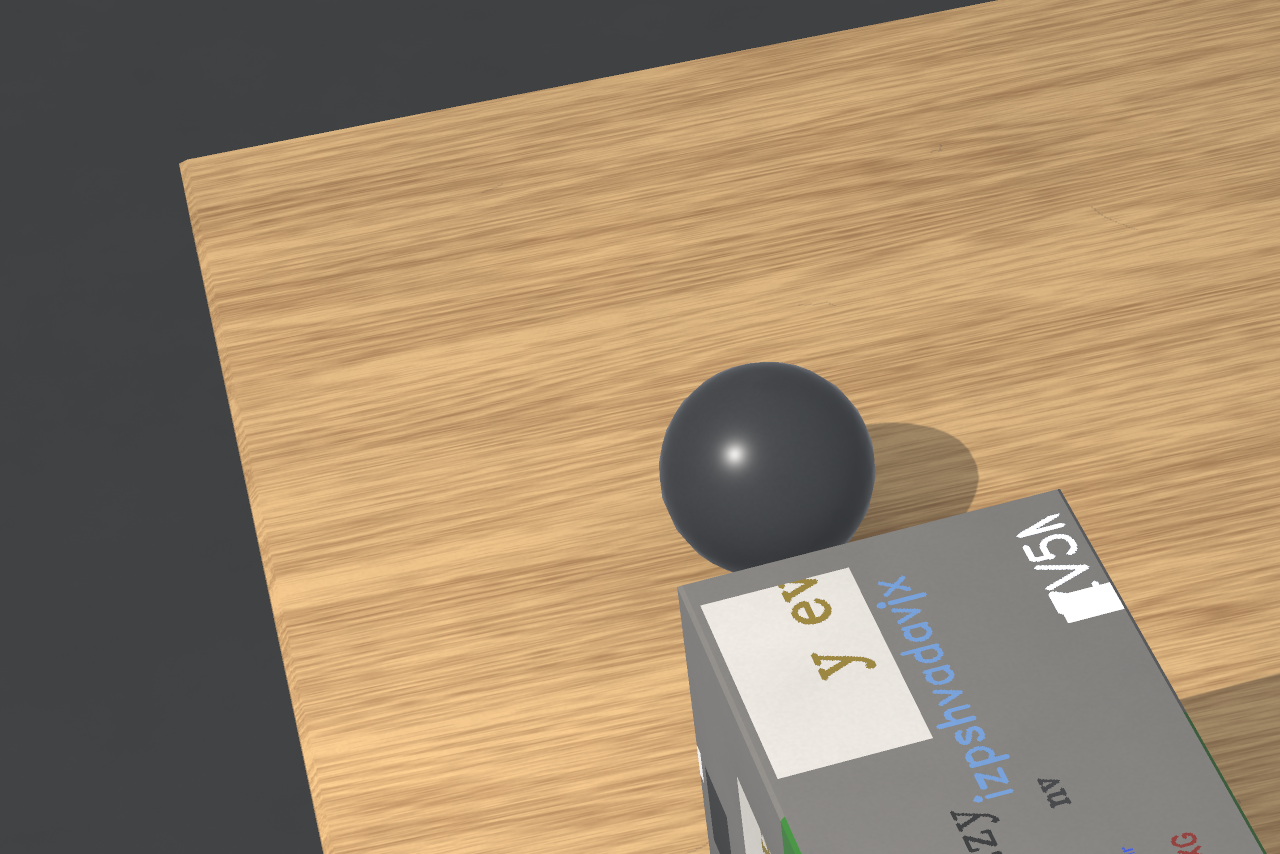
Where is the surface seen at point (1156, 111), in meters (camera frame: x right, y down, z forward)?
(0.116, -0.071, 0.994)

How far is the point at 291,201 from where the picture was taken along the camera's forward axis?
3.282ft

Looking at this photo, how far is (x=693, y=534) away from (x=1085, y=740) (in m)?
0.155

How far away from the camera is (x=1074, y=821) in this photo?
0.713 metres

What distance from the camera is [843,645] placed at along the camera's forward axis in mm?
751

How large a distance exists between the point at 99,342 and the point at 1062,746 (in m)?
1.560

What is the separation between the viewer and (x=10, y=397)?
7.274ft

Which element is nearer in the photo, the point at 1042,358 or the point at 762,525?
the point at 762,525

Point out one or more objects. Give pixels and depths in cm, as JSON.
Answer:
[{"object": "ball", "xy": [766, 466], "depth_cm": 85.4}]

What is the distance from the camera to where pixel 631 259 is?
3.183ft

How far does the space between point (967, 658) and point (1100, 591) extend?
0.028 meters

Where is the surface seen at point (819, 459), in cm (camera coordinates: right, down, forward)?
(3.5, 0.6, 85.6)

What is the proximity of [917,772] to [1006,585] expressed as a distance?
1.90 inches

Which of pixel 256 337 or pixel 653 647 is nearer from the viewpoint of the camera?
pixel 653 647

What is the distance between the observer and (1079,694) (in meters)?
0.736

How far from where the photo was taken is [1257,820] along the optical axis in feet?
2.677

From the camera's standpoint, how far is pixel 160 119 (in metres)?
2.398
